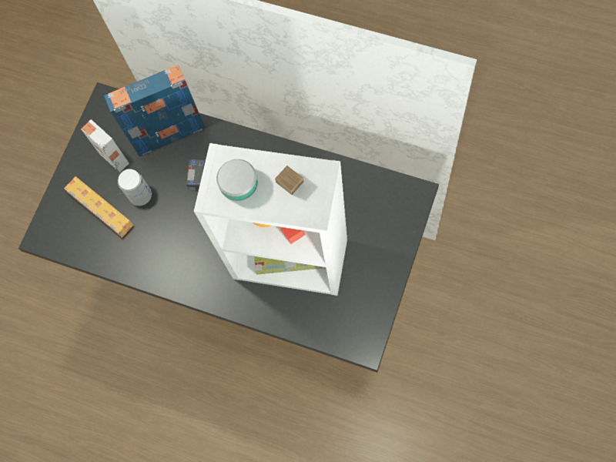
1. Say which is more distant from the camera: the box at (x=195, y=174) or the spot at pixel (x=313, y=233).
the box at (x=195, y=174)
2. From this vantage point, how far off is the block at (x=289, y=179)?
1.79 meters
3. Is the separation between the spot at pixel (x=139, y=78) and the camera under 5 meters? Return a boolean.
true
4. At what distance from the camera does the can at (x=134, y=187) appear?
2.29 meters
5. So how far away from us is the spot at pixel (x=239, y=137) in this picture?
2.45 meters
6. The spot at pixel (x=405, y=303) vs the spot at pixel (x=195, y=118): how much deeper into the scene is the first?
0.83 meters
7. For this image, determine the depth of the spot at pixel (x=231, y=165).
1.80 meters
